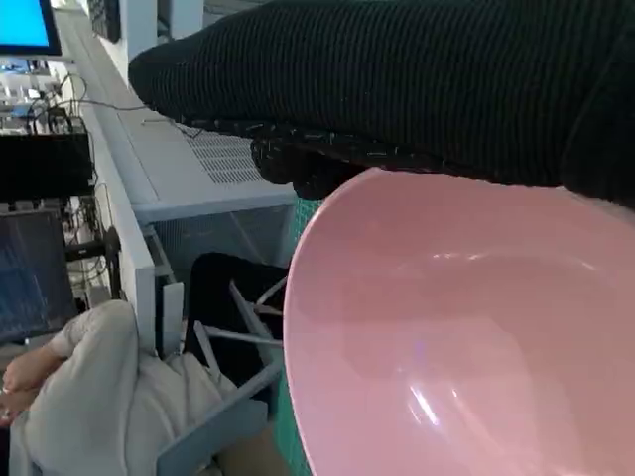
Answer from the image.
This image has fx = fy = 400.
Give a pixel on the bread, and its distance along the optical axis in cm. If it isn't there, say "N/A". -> N/A
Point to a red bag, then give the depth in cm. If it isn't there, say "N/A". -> N/A
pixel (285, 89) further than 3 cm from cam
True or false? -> True
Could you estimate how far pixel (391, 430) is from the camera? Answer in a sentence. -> The camera is separated from pixel (391, 430) by 16.7 cm.
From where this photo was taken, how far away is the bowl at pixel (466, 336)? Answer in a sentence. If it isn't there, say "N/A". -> The bowl at pixel (466, 336) is at a depth of 15.5 cm.
